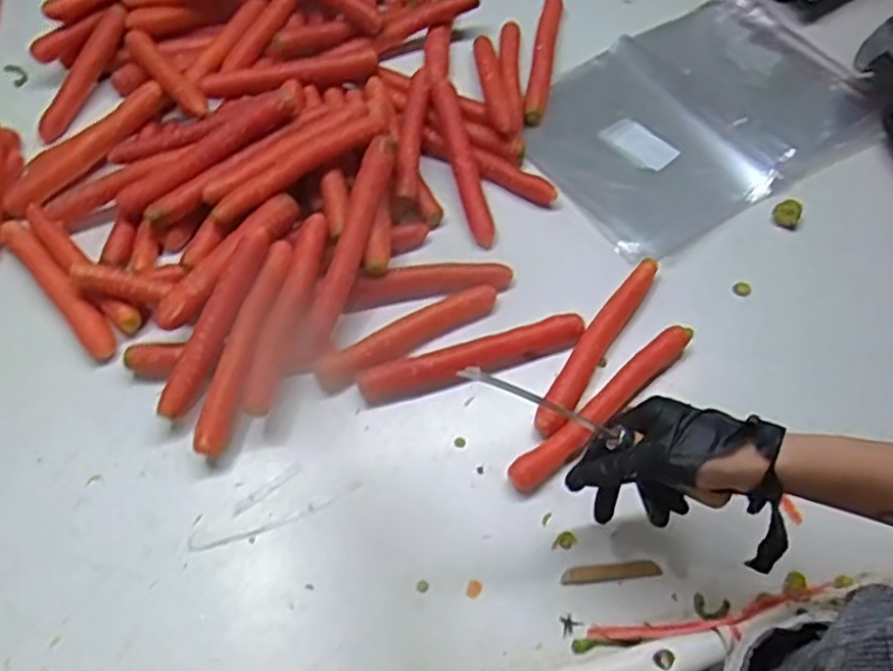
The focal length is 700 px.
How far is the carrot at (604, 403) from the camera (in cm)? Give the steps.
Edge pixels: (513, 486), (691, 330)
True span ≈ 19.7 cm
Span in the image = √((691 - 513)² + (486 - 330)²) = 237 px
Depth = focal length · true span / span in the image = 700 · 19.7 / 237 = 58.2 cm
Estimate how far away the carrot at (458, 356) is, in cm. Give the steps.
Edge pixels: (359, 391), (584, 329)
True span ≈ 20.1 cm
Span in the image = √((584 - 359)² + (391 - 329)²) = 233 px
Depth = focal length · true span / span in the image = 700 · 20.1 / 233 = 60.4 cm
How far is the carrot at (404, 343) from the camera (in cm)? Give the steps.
Edge pixels: (317, 380), (496, 289)
True span ≈ 17.5 cm
Span in the image = √((496 - 317)² + (380 - 289)²) = 201 px
Depth = focal length · true span / span in the image = 700 · 17.5 / 201 = 60.9 cm
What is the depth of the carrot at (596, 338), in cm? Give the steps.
Edge pixels: (648, 259), (538, 433)
True span ≈ 17.8 cm
Span in the image = √((648 - 538)² + (433 - 259)²) = 206 px
Depth = focal length · true span / span in the image = 700 · 17.8 / 206 = 60.5 cm
